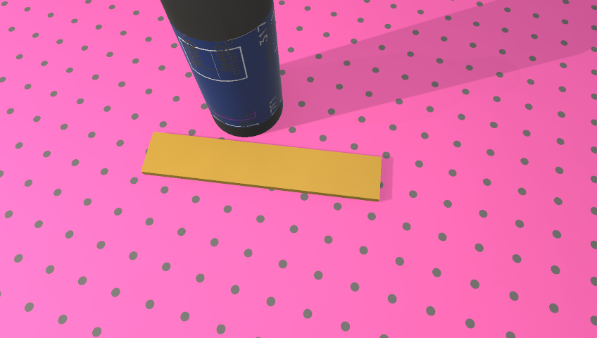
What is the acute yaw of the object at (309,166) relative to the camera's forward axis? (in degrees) about 81 deg
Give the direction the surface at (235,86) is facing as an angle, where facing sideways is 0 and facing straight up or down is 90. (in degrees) about 0 deg
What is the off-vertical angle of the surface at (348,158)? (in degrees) about 90 deg
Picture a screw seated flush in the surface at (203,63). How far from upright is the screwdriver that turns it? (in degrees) about 90 deg
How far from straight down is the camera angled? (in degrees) about 23 deg
